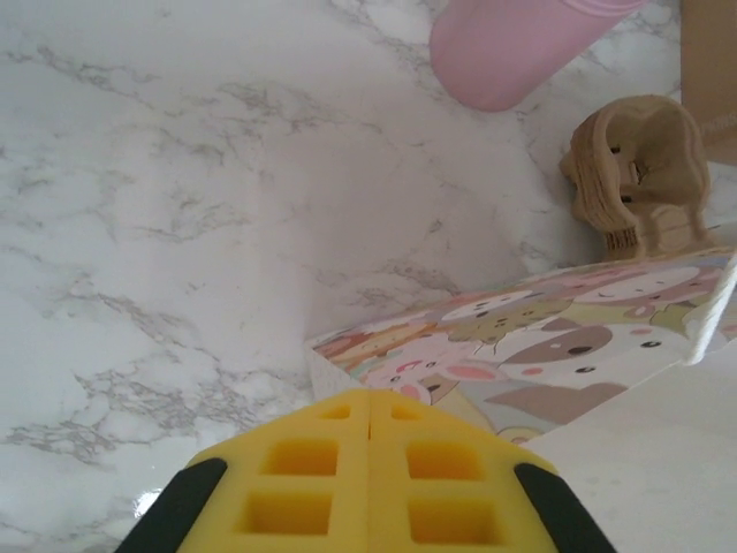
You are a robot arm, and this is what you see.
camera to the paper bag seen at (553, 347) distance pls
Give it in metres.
0.134 meters

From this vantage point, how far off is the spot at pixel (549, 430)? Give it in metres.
0.090 meters

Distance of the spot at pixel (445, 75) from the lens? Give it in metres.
0.382 meters

